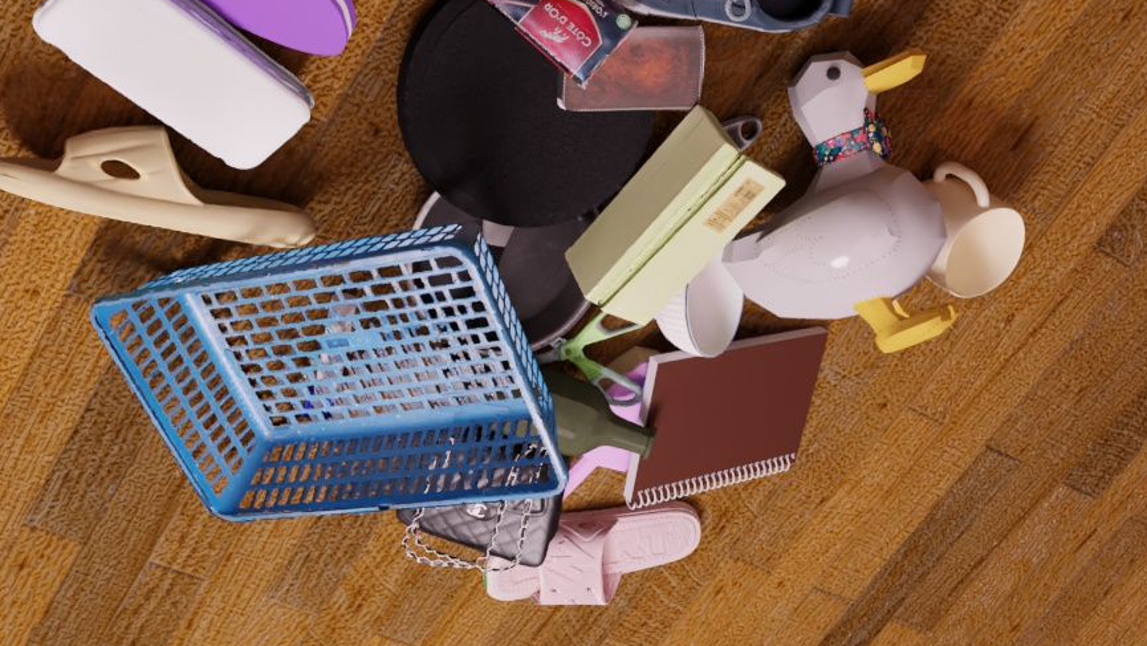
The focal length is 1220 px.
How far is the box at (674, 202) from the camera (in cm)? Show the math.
Edges: (737, 143), (591, 302)
Physical size across the line of sight: about 18.8 cm
Size in the image = sqrt((737 - 591)^2 + (302 - 143)^2) = 216 px
Depth = focal length * physical size / size in the image = 1220 * 18.8 / 216 = 106.2 cm
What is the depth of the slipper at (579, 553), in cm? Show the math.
Edges: (485, 568), (697, 547)
Physical size across the line of sight: about 22.5 cm
Size in the image = sqrt((697 - 485)^2 + (568 - 547)^2) = 213 px
Depth = focal length * physical size / size in the image = 1220 * 22.5 / 213 = 128.9 cm
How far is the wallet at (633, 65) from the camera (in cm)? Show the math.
Edges: (561, 77), (703, 75)
Physical size across the line of sight: about 12.0 cm
Size in the image = sqrt((703 - 561)^2 + (77 - 75)^2) = 142 px
Depth = focal length * physical size / size in the image = 1220 * 12.0 / 142 = 103.1 cm
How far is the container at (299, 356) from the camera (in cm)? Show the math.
Edges: (148, 416), (532, 355)
Physical size across the line of sight: about 33.3 cm
Size in the image = sqrt((532 - 148)^2 + (416 - 355)^2) = 389 px
Depth = focal length * physical size / size in the image = 1220 * 33.3 / 389 = 104.4 cm
